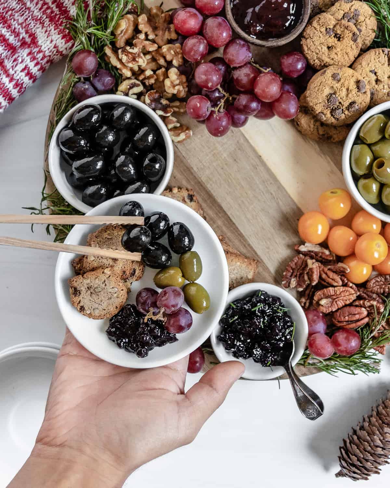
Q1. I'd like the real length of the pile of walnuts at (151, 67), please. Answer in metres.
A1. Around 0.116m

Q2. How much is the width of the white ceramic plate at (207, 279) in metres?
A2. Around 0.136m

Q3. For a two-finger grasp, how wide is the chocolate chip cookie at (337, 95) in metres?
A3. Around 0.052m

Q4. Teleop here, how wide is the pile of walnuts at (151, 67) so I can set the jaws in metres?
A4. Around 0.054m

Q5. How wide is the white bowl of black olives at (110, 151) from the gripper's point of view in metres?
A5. Around 0.102m

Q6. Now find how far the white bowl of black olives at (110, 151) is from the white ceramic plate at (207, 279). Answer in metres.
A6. Around 0.134m

